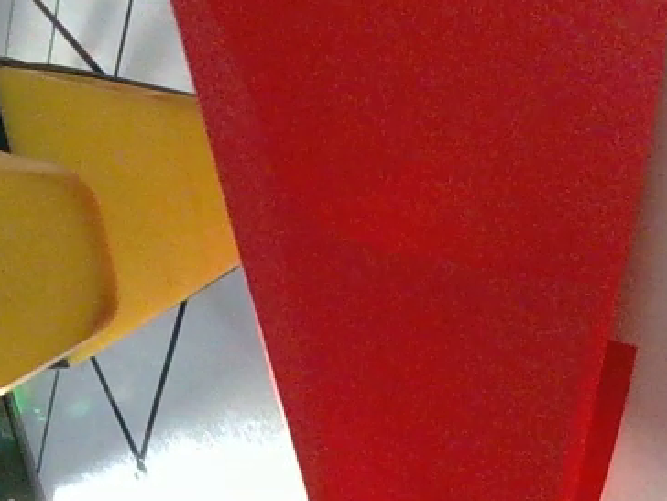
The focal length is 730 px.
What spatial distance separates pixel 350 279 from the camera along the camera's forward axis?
0.109 meters

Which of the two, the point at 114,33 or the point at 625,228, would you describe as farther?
the point at 114,33

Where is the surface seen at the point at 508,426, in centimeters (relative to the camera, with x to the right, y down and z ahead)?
(2.5, 2.6, 10.5)

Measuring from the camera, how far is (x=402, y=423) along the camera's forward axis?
0.345 feet

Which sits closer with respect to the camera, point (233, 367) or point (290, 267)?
point (290, 267)

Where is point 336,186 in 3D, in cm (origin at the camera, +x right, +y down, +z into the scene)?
(0.0, -1.0, 11.2)

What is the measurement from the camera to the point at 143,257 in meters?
0.126

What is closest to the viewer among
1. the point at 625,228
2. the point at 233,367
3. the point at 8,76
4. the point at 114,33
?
the point at 625,228

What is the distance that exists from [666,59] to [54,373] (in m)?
0.308

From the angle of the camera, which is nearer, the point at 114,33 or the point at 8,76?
the point at 8,76

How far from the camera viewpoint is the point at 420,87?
0.368 feet

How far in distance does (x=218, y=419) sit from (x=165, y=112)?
0.105m

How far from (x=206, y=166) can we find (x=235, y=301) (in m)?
0.078

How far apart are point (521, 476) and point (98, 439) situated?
22.0 cm

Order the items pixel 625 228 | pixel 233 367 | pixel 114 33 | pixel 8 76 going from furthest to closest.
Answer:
pixel 114 33
pixel 233 367
pixel 8 76
pixel 625 228

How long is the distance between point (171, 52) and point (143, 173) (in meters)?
0.125

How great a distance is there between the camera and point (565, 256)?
105 mm

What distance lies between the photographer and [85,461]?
29.5 centimetres

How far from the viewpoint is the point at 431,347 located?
0.352 ft

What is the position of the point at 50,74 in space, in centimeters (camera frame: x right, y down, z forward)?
(-5.2, -3.2, 13.2)

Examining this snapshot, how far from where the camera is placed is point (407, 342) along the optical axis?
107 mm

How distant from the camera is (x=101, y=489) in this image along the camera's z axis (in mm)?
279

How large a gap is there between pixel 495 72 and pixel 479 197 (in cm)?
1.9
